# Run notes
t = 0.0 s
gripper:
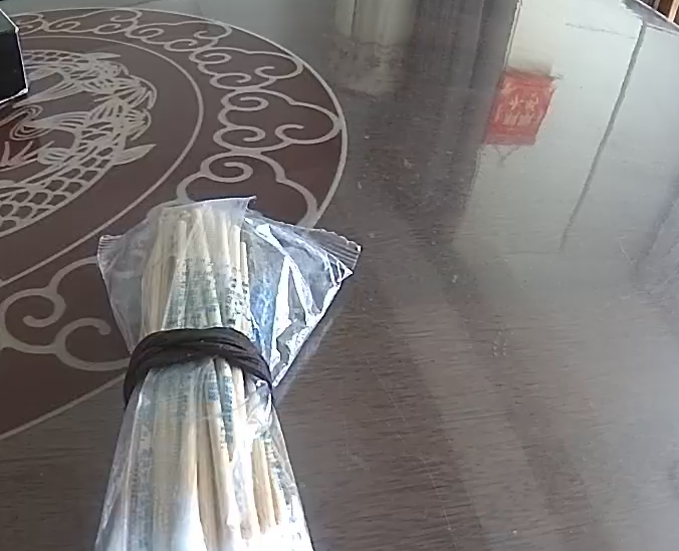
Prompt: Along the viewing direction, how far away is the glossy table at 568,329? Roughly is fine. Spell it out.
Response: Seventeen centimetres.

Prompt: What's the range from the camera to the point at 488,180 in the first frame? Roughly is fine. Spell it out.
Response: Twenty-three centimetres.

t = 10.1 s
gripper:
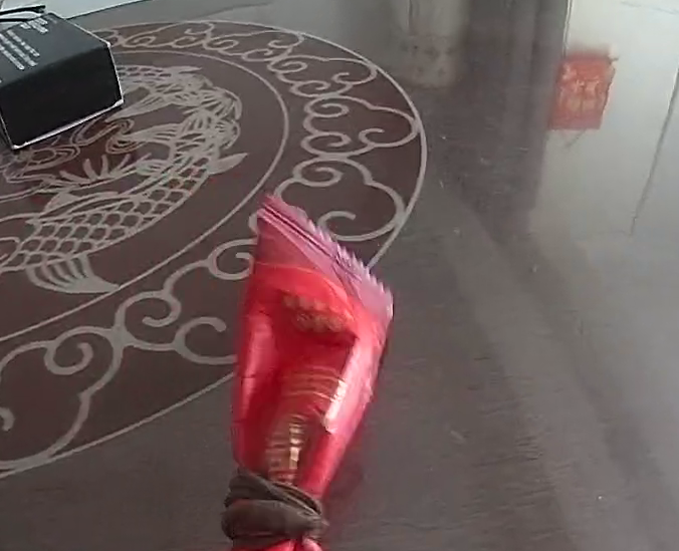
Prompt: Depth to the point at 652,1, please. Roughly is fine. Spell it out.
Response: Forty-seven centimetres.

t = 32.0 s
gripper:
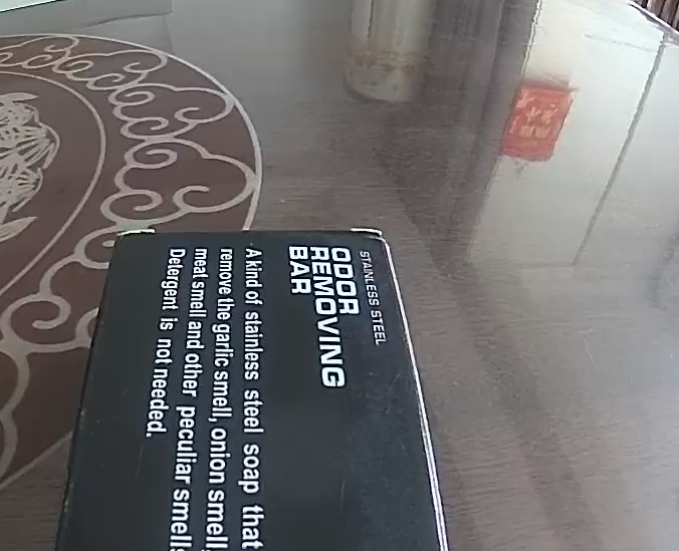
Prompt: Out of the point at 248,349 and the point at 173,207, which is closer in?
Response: The point at 248,349.

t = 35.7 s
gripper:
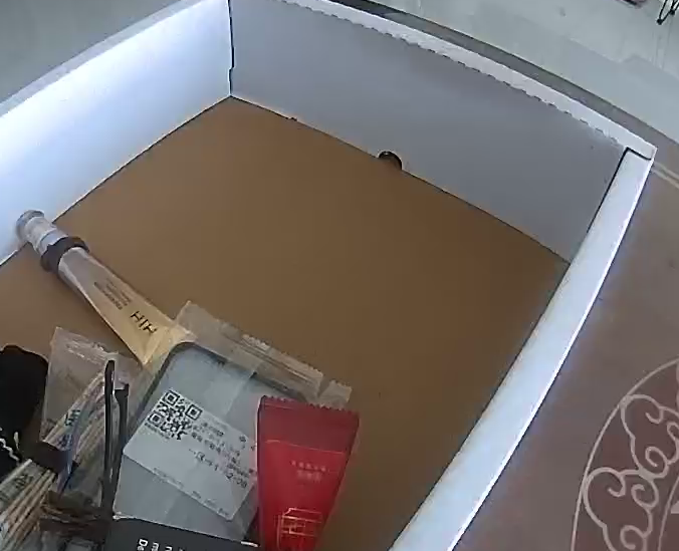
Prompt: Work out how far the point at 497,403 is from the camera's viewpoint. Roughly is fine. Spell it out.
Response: Twenty centimetres.

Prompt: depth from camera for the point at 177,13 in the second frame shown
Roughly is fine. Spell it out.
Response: Thirty-eight centimetres.

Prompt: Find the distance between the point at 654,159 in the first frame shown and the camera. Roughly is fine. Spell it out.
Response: Twenty-eight centimetres.

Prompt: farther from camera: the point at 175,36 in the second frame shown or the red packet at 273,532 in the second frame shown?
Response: The point at 175,36 in the second frame shown.

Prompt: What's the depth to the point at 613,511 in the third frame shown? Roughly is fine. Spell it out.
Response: Thirteen centimetres.

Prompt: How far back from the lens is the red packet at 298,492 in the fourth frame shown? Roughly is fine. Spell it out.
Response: Twenty-three centimetres.

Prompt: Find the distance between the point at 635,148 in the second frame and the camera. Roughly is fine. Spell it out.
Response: Twenty-six centimetres.

